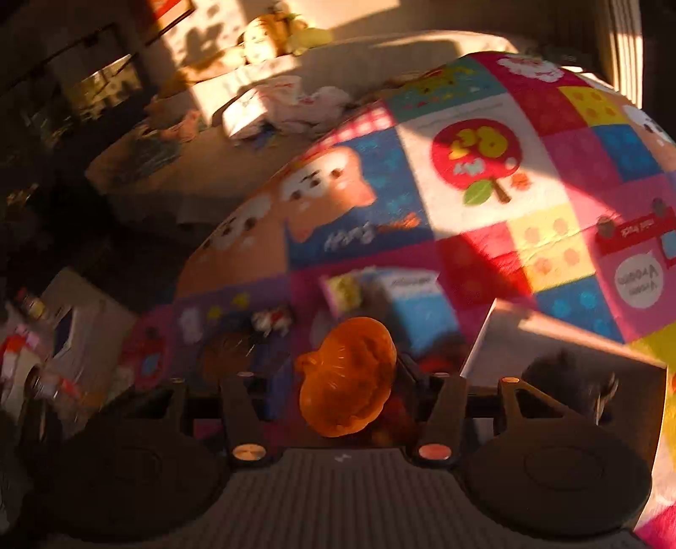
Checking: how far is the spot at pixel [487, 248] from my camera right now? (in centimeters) Approximately 36.0 centimeters
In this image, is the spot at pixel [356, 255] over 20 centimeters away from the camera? Yes
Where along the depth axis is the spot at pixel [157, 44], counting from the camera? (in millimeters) Approximately 1466 millimeters
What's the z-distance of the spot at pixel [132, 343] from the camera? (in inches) Approximately 17.2 inches
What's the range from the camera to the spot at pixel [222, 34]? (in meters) Approximately 1.299 meters
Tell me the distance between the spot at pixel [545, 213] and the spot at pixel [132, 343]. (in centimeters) Approximately 65.0 centimeters
